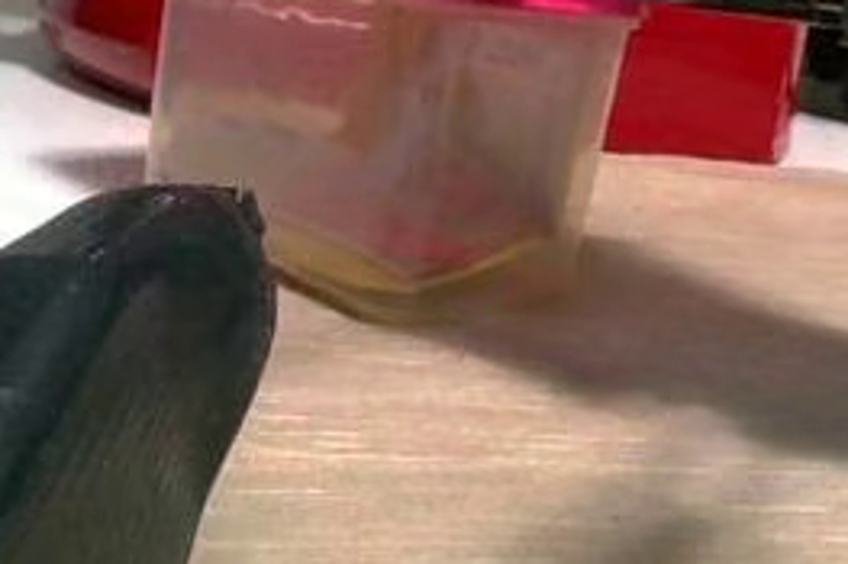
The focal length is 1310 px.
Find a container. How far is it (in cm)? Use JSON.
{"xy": [391, 85], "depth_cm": 23.8}
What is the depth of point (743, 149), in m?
0.46
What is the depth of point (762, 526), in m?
0.17
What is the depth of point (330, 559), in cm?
15.1
